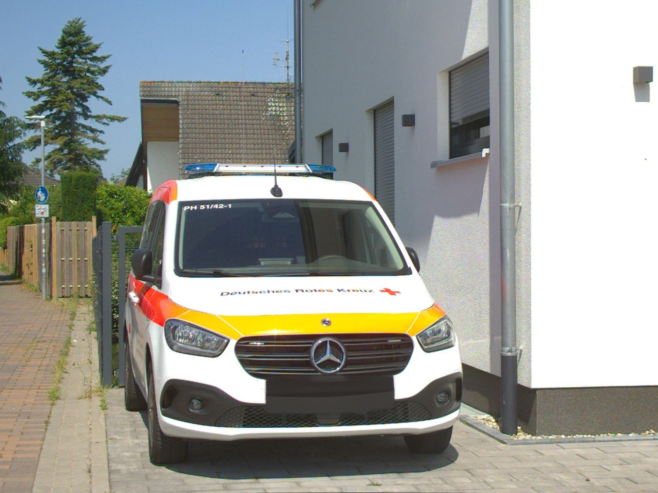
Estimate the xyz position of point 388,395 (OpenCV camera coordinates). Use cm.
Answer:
(33, 84, 798)

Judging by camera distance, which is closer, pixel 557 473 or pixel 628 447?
pixel 557 473

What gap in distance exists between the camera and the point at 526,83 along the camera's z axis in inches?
373

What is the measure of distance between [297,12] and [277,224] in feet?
32.0

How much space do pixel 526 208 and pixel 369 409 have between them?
2.38m

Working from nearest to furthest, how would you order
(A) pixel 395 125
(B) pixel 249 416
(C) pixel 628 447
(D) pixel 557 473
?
(B) pixel 249 416 < (D) pixel 557 473 < (C) pixel 628 447 < (A) pixel 395 125

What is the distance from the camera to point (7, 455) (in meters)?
9.03

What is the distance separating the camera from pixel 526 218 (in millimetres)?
9391

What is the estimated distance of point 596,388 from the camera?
925 cm

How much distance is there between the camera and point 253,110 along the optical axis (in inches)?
2335

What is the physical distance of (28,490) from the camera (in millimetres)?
7797

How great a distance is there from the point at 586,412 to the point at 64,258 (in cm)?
2727

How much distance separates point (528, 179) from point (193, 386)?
9.91ft

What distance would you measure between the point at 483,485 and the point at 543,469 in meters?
0.62

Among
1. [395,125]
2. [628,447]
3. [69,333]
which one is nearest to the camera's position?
[628,447]

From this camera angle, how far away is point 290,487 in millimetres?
7658

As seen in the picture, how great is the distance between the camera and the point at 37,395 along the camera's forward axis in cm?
1268

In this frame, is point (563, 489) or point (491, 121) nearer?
point (563, 489)

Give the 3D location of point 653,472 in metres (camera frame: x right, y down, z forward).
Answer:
(1.88, 1.30, 8.14)

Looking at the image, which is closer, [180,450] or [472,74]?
[180,450]

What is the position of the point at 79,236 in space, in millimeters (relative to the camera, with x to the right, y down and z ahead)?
(-5988, -253, 33983)

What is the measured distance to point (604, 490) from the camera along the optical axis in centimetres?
750

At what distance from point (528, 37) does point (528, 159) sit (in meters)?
0.82
